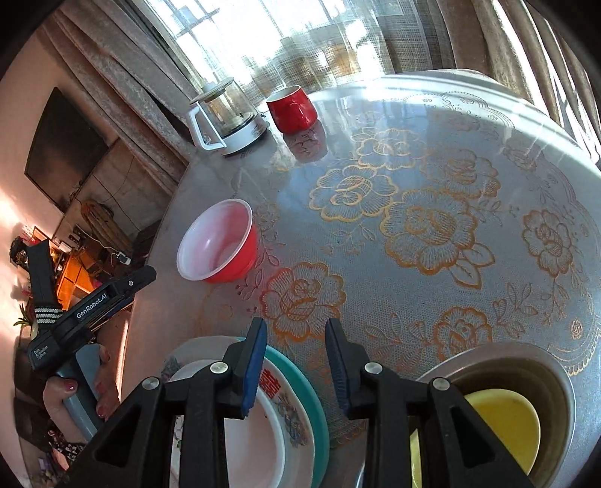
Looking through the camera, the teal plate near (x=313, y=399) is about 161 mm away.
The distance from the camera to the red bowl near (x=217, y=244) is 307 mm.
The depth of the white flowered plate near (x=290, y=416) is 141 mm.
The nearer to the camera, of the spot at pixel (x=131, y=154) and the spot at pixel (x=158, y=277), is the spot at pixel (x=158, y=277).
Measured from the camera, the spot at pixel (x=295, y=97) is 357 mm away.
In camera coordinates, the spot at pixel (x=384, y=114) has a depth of 353 mm.
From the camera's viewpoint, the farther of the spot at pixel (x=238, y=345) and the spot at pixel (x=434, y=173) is the spot at pixel (x=434, y=173).
